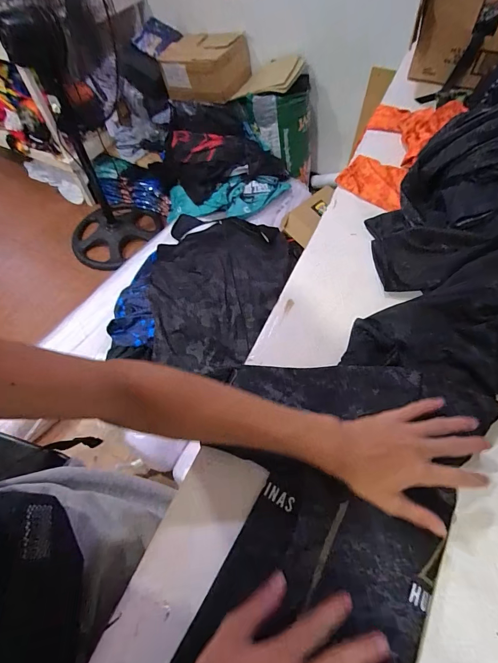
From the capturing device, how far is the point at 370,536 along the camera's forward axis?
1.238 feet

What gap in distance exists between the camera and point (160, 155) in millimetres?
1700

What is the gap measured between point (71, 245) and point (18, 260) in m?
0.291

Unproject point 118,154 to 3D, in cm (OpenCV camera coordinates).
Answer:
(-70.9, -97.8, 178.4)

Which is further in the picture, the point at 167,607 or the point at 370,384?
the point at 370,384

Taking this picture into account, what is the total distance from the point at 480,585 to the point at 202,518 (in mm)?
292

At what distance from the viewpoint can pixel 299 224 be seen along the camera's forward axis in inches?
55.10

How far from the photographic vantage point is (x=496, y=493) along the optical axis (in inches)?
15.98

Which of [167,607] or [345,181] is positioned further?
[345,181]

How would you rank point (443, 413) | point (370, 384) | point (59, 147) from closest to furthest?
1. point (443, 413)
2. point (370, 384)
3. point (59, 147)

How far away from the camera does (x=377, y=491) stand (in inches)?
14.25

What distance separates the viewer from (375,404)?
43.6 cm

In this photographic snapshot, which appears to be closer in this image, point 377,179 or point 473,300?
point 473,300

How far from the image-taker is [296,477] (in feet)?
1.340

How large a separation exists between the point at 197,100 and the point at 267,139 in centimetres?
38.9

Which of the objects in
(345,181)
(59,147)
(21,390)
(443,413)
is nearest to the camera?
(21,390)

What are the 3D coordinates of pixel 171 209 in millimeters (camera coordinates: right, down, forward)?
(-410, -663, 1770)

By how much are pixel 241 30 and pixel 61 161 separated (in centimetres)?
115.7

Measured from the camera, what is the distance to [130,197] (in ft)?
6.008

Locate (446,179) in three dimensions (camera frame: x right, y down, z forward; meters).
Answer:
(0.306, -0.240, 0.514)

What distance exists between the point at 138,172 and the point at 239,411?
179.3 centimetres

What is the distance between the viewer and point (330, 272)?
1.826ft

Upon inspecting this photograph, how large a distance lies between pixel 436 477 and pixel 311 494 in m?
0.131
